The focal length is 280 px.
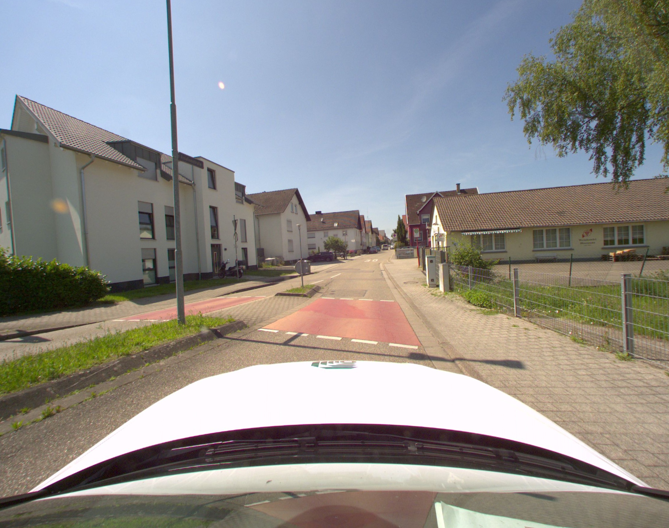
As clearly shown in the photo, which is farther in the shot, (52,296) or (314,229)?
(314,229)

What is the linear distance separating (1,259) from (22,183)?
8.89m

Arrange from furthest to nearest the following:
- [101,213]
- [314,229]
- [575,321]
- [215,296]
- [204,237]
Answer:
1. [314,229]
2. [204,237]
3. [101,213]
4. [215,296]
5. [575,321]

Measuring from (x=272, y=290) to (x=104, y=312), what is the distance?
6.33 m

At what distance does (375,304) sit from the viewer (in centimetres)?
889

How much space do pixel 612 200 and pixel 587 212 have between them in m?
3.10

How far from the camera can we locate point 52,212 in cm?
1504

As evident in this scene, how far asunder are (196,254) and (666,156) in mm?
22774

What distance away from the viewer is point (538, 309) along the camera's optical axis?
6703mm

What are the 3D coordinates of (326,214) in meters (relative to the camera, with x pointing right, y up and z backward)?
(-2.13, 13.12, -73.18)

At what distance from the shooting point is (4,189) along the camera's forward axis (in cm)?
1463

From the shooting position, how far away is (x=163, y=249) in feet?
57.8

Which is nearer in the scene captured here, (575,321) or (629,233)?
(575,321)

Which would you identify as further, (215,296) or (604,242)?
(604,242)

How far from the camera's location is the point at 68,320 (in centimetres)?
816

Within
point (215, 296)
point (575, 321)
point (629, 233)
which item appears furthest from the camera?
point (629, 233)

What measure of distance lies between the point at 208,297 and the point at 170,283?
7.49 m

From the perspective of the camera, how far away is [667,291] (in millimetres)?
8692

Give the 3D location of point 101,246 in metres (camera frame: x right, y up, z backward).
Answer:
(-11.94, 0.87, -13.93)

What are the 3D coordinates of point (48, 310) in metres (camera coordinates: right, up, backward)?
(-9.83, -1.57, -9.35)

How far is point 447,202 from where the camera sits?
89.8 feet

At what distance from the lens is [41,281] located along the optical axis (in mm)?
9217

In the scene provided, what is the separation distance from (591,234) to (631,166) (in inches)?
528
